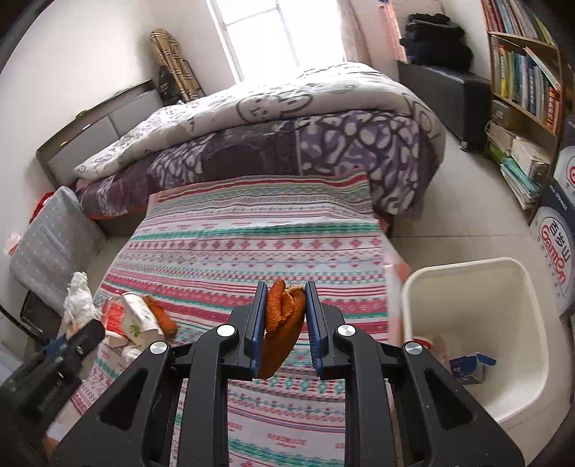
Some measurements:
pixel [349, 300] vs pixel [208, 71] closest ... Pixel [349, 300].
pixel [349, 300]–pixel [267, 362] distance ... 17.5 cm.
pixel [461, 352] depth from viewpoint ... 31.6 cm.
